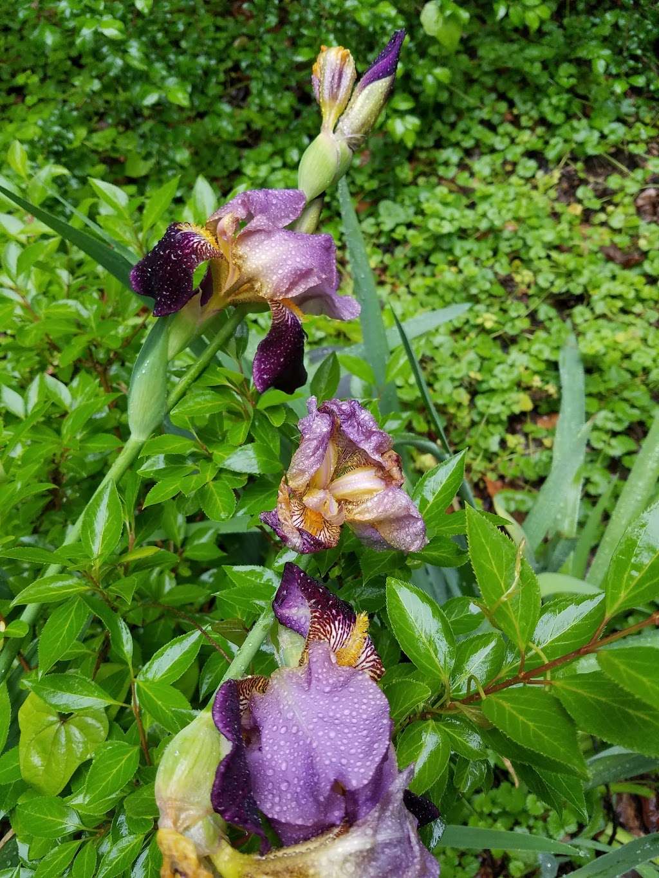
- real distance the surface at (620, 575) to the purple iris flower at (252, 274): 194 millimetres
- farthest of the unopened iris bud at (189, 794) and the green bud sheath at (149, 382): The green bud sheath
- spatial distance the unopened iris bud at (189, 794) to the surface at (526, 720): 110 millimetres
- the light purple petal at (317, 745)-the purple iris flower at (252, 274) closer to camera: The light purple petal
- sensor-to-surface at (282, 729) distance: 260 millimetres
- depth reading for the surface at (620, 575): 260 millimetres
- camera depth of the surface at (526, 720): 264 millimetres
